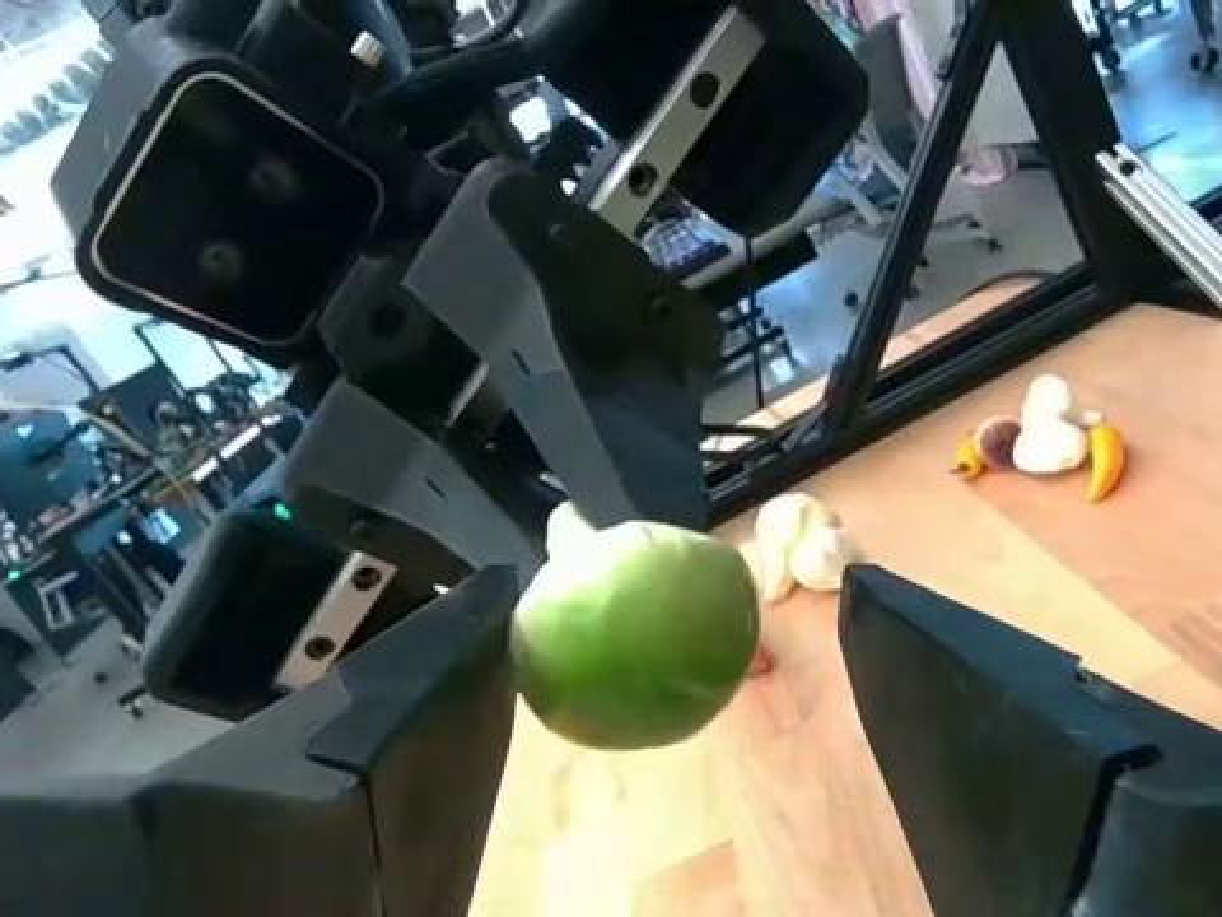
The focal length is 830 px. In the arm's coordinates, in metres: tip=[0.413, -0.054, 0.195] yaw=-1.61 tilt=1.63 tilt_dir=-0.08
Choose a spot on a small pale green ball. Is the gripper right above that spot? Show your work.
Small pale green ball: at (637, 635)
Where the gripper would land: (693, 610)
Gap right in the image: about -0.004 m
Gap up in the image: about -0.019 m
Image right, in the arm's axes = (cos(yaw), sin(yaw)) = (cos(-1.61), sin(-1.61)) = (-0.039, -0.999)
Image up, in the arm's axes = (-sin(yaw), cos(yaw)) = (0.999, -0.039)
Move = gap right * image right + gap up * image up = -0.004 * (-0.039, -0.999) + (-0.019) * (0.999, -0.039) = (-0.019, 0.005) m
New position = tip + move = (0.413, -0.054) + (-0.019, 0.005) = (0.394, -0.049) m
Distance to move = sqrt((-0.019)^2 + 0.005^2) = 0.01965 m
Lined up (within 0.02 m)? 0.01965 < 0.02, so yes
